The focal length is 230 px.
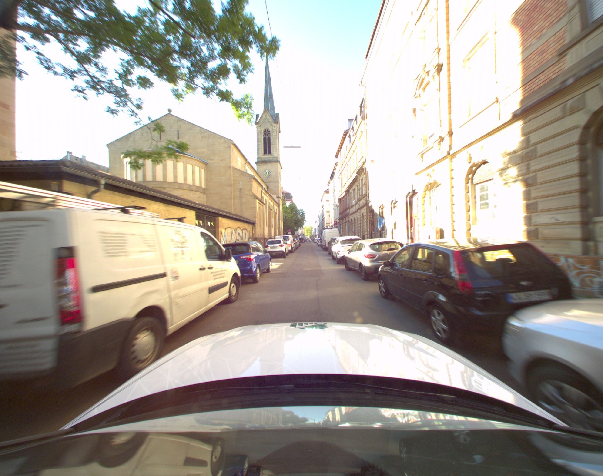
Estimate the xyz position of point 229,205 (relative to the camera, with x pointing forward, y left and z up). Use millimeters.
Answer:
(26410, 8862, 3556)

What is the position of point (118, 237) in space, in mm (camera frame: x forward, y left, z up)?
(2529, 2101, -7)

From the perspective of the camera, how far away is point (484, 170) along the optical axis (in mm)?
7677

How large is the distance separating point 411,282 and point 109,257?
4338 mm

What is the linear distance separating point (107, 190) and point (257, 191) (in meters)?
22.5

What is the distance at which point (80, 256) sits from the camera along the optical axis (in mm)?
2084

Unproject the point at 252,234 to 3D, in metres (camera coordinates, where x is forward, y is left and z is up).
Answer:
(26.23, 6.23, 0.20)

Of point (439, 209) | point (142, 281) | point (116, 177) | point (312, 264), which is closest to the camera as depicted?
point (142, 281)

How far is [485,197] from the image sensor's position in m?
8.21

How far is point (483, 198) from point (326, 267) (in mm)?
7087

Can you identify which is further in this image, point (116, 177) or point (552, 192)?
point (116, 177)

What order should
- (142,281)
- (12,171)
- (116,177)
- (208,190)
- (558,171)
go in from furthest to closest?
1. (208,190)
2. (116,177)
3. (12,171)
4. (558,171)
5. (142,281)

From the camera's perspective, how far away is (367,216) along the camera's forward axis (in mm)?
21624

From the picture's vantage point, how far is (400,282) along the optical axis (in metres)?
4.44

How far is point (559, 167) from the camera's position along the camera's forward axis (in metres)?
5.17

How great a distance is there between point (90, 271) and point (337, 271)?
9.03 m

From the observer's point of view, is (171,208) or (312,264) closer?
(171,208)

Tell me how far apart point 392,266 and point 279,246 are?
45.2ft

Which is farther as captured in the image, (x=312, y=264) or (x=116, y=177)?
(x=312, y=264)

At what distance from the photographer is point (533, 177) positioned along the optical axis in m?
5.77

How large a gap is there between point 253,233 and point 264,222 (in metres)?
5.48

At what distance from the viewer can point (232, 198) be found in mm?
26637

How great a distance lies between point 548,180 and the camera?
5.41 metres
